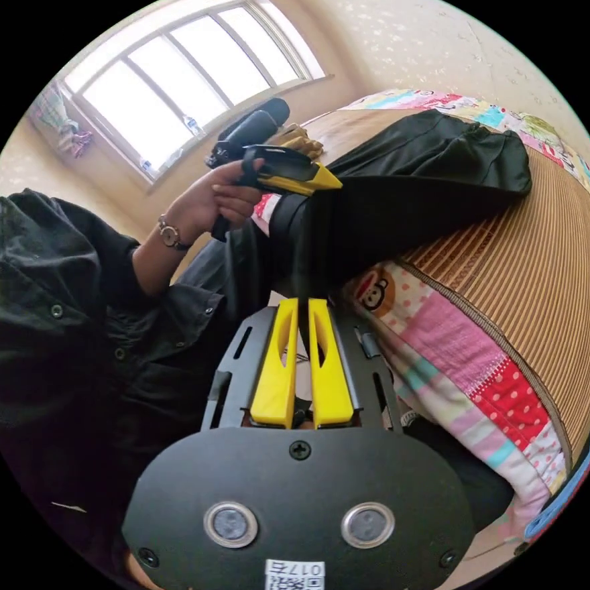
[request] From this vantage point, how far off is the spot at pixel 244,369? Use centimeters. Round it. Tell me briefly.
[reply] Depth: 7 cm.
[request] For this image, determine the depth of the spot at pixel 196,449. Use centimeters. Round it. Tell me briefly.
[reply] 4 cm or so.
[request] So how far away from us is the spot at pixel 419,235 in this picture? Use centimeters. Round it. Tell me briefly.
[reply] Around 22 cm.
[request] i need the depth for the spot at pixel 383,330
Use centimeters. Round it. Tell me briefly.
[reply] Close to 25 cm.
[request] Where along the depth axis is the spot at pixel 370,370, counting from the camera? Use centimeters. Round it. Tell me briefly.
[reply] About 7 cm.
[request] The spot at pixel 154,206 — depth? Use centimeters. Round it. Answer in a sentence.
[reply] The spot at pixel 154,206 sits about 134 cm away.
